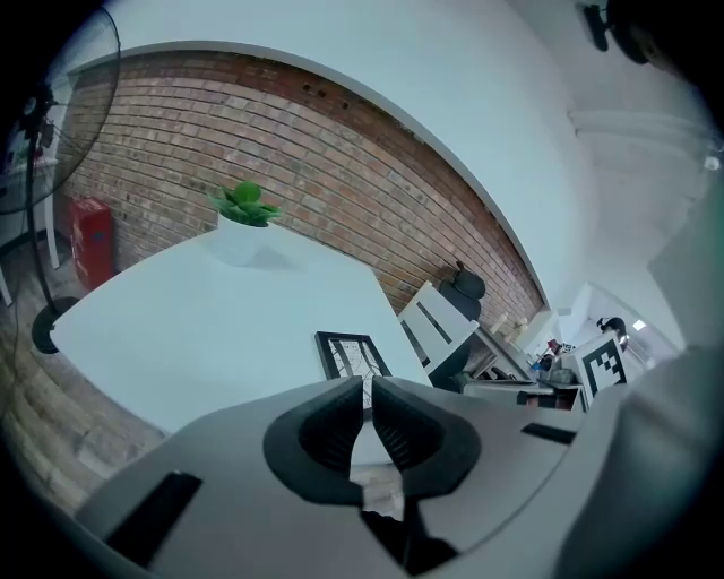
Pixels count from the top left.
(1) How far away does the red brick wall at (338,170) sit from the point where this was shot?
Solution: Approximately 66.4 cm
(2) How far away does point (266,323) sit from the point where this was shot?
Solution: Approximately 24.5 cm
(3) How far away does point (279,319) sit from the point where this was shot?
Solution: Approximately 27.0 cm
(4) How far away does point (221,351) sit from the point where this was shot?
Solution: Approximately 16.8 cm
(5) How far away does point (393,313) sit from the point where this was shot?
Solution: Approximately 53.4 cm
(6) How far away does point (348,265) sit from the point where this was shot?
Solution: Approximately 73.9 cm
